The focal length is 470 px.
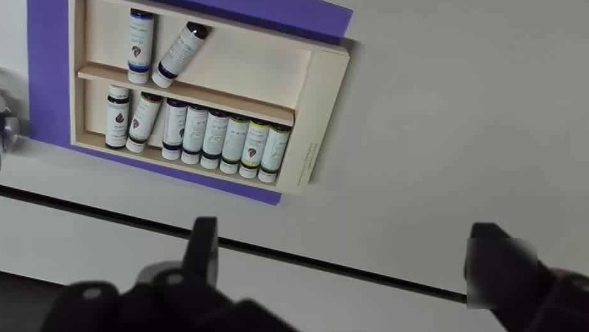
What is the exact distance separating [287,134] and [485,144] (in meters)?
0.24

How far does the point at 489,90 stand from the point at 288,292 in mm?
396

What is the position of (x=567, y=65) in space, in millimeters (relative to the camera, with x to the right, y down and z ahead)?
(289, -106, 526)

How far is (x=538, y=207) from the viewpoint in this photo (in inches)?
24.68

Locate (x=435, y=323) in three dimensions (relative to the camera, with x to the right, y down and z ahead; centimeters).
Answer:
(22.1, 24.9, 74.6)

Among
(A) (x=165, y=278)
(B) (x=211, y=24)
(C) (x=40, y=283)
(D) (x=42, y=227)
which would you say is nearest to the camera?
(A) (x=165, y=278)

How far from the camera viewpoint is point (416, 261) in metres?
0.68

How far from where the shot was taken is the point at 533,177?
0.60m

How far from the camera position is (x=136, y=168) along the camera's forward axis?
1.933ft

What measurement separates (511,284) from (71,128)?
51.3 cm

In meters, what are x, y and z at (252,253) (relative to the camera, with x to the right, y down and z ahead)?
(-0.061, 0.127, 0.668)

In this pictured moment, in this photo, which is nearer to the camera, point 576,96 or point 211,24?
point 211,24

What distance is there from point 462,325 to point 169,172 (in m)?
0.51

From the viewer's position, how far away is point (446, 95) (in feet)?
1.78

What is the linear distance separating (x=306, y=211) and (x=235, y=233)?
0.350ft

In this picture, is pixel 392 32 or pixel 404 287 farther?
pixel 404 287

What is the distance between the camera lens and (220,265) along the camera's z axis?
26.68 inches

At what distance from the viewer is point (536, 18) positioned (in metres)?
0.50

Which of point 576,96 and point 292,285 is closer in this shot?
point 576,96

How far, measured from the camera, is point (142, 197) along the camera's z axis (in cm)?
61.4

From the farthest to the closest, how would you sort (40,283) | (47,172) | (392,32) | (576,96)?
(40,283) → (47,172) → (576,96) → (392,32)

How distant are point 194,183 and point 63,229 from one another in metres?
0.21

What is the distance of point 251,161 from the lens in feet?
1.83
